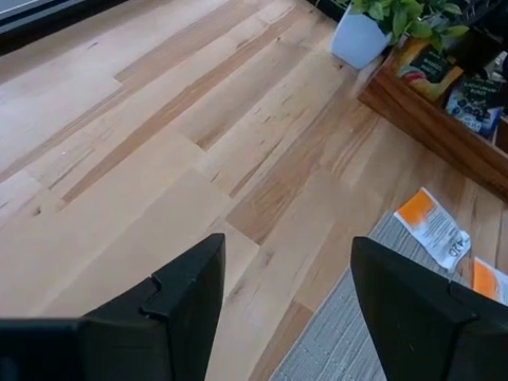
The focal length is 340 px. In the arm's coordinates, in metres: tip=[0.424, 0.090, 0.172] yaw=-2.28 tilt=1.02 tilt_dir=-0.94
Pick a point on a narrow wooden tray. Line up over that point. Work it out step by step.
Narrow wooden tray: at (501, 164)
Spot straight below the gripper: (199, 353)
Gap right in the image ~ 0.326 m
Gap up in the image ~ 0.217 m
Image right, in the arm's axes = (cos(yaw), sin(yaw)) = (cos(-2.28), sin(-2.28)) = (-0.651, -0.759)
Image up, in the arm's axes = (-sin(yaw), cos(yaw)) = (0.759, -0.651)
Move = gap right * image right + gap up * image up = 0.326 * (-0.651, -0.759) + 0.217 * (0.759, -0.651) = (-0.048, -0.389) m
Target = tip + move = (0.424, 0.090) + (-0.048, -0.389) = (0.376, -0.299) m
Distance to move = sqrt((-0.048)**2 + (-0.389)**2) = 0.392 m
Lined up before the move (within 0.02 m)? 0.392 >= 0.02, so no
